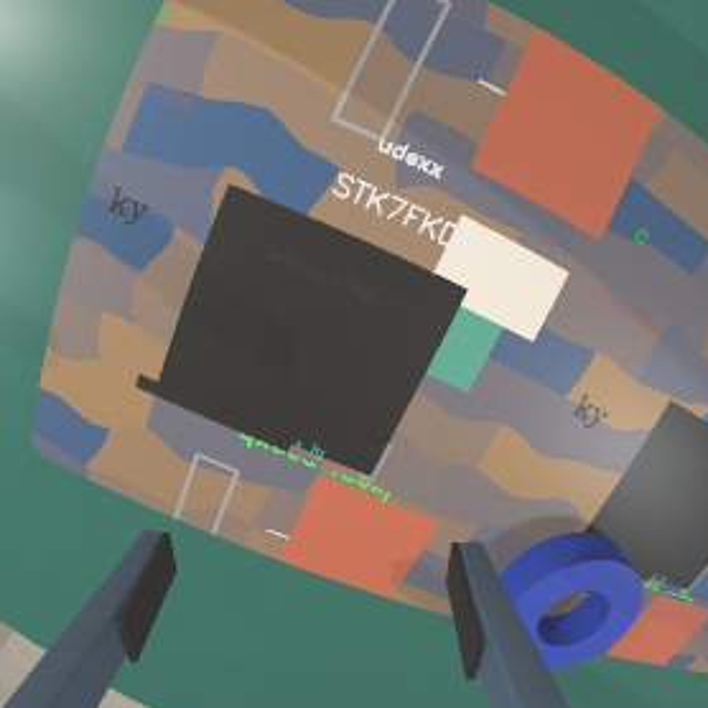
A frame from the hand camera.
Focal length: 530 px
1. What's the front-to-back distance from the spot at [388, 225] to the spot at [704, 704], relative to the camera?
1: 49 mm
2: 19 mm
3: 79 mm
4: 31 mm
3
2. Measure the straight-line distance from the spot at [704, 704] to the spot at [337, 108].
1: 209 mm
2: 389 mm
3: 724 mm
2
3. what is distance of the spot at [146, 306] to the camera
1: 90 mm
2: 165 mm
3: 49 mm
2
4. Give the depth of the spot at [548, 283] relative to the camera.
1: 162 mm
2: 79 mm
1
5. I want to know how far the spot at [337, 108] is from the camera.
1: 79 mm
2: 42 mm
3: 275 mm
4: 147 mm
4
